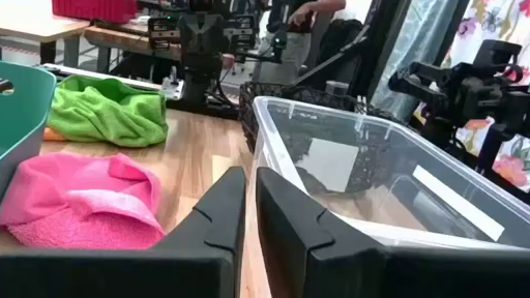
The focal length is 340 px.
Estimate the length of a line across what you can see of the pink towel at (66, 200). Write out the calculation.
Real size ≈ 15.6 cm
Opposite edges: (3, 199), (159, 202)
Apparent size = √((159 - 3)² + (202 - 199)²) = 156 px
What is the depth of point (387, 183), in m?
0.400
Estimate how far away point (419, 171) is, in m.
0.344
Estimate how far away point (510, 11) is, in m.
2.031
